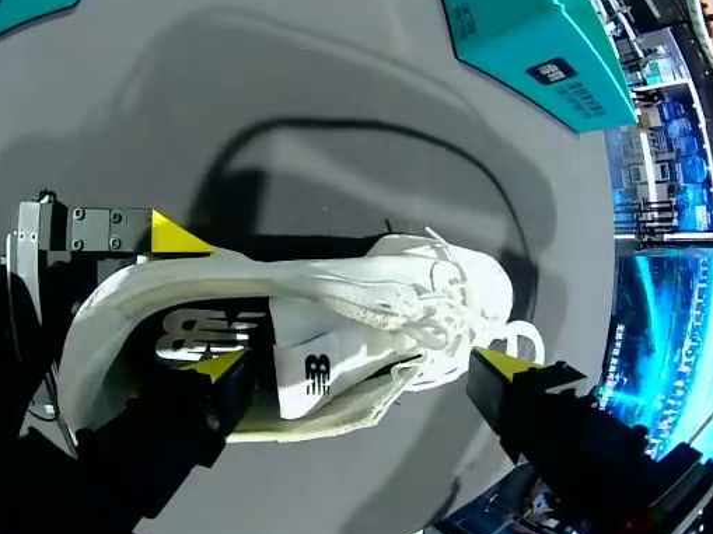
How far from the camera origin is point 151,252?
116 mm

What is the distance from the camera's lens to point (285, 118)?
18.6cm

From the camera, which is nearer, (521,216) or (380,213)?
(380,213)

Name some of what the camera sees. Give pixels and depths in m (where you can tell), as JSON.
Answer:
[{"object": "tongue", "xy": [317, 376], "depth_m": 0.108}, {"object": "laces", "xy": [447, 300]}]

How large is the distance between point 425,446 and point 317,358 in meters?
0.242

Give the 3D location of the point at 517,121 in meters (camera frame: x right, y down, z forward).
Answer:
(0.211, -0.187, 0.312)

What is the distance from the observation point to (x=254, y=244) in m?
0.185

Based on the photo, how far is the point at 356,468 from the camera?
233 millimetres

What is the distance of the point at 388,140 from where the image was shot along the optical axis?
22.5 cm

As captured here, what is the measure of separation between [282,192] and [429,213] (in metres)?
0.127

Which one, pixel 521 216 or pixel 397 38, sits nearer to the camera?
pixel 397 38

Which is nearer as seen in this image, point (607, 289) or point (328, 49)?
point (328, 49)

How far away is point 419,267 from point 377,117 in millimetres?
140

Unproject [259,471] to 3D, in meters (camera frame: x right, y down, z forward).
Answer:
(-0.078, 0.169, 0.192)

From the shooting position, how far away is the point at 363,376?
12.6cm

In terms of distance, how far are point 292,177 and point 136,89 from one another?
0.136 metres

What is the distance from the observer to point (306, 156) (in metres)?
0.196

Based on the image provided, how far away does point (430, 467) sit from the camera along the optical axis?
0.914ft
